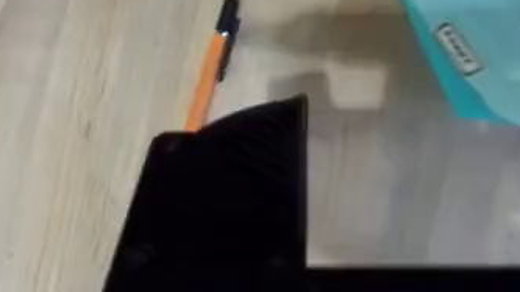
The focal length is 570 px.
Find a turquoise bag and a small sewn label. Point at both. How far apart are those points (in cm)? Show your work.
Turquoise bag: pixel (498, 13), depth ≈ 29.1 cm
Small sewn label: pixel (461, 53), depth ≈ 32.0 cm
Offset across the image ≈ 2.3 cm
Depth offset = 32.0 - 29.1 = 2.9 cm
Straight-line distance = √(offset across the image² + depth offset²) = √(2.3² + 2.9²) = 3.7 cm
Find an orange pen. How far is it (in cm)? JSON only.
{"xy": [225, 32], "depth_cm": 37.2}
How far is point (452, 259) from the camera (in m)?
0.354
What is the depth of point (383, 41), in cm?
36.8
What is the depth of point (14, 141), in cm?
39.0
